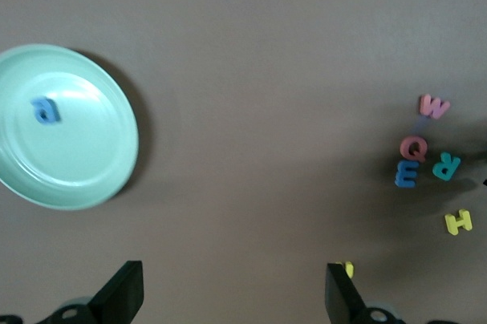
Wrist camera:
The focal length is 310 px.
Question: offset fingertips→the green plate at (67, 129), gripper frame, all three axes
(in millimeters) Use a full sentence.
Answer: To touch the green plate at (67, 129), the robot must shift its gripper 227 mm left, 81 mm up and 235 mm forward.

